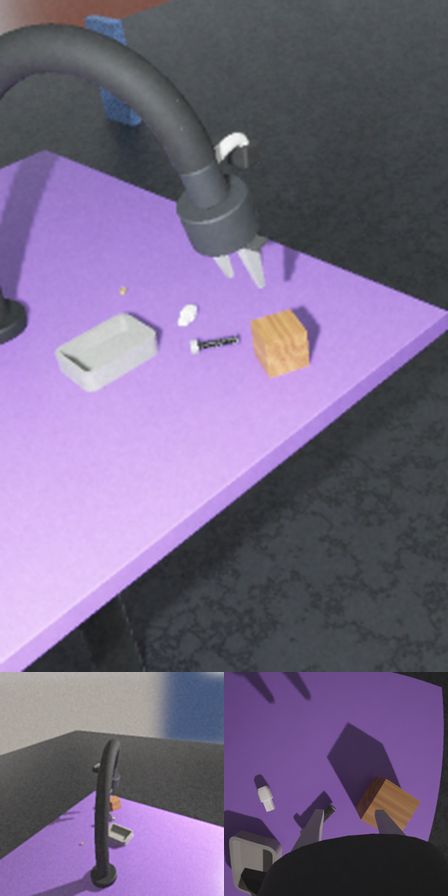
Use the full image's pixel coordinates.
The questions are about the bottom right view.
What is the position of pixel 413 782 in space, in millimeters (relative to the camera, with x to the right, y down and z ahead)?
(112, -2, 224)

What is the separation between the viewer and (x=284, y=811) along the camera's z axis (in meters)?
0.227

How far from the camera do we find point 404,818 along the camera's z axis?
0.578ft

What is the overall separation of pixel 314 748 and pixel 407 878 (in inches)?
8.13

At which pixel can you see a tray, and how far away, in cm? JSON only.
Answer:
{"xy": [252, 855], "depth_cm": 23.1}

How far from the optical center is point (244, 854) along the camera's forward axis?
0.231m

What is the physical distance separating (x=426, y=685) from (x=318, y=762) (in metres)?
0.215

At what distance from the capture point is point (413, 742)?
21.9cm

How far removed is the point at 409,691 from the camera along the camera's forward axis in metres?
0.211

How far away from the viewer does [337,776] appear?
22.3cm

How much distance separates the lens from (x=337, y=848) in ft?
0.134

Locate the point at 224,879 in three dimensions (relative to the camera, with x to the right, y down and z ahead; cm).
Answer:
(-22.0, 19.3, 24.1)

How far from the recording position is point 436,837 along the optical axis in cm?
116.9

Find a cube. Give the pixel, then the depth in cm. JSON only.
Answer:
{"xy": [387, 801], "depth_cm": 17.4}

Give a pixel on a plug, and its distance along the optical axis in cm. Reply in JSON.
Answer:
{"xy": [266, 798], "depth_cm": 21.1}
